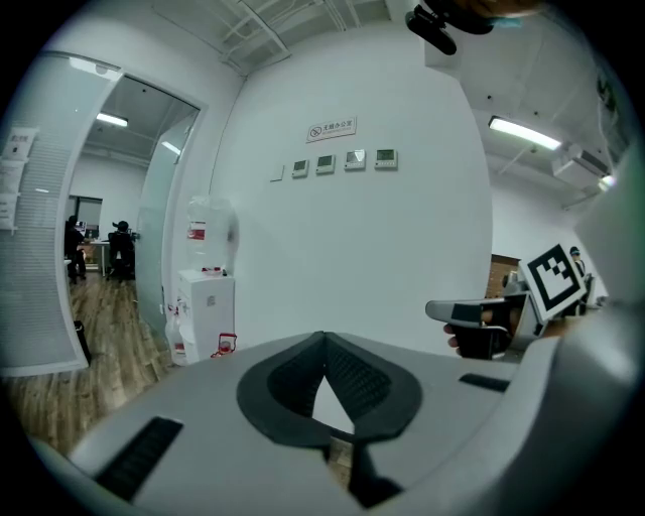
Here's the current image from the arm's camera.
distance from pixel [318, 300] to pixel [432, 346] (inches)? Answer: 19.2 in.
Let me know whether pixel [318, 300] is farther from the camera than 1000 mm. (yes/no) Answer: No.
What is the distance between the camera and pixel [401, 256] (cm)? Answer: 50.6 cm.
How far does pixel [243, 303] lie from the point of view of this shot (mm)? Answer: 860 mm.
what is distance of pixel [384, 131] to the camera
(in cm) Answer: 51.6 cm.
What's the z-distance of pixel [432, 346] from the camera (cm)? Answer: 44.7 cm.
